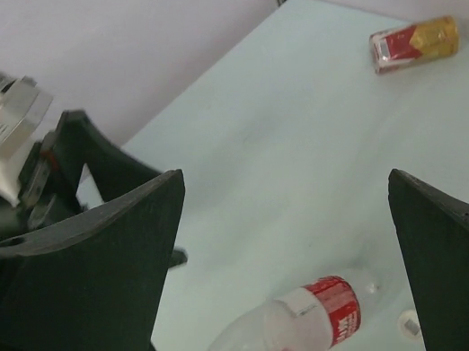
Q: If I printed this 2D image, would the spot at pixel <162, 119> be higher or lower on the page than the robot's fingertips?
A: higher
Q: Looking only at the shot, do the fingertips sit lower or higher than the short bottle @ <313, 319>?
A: higher
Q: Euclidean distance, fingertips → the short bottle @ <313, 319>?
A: roughly 24.6 cm
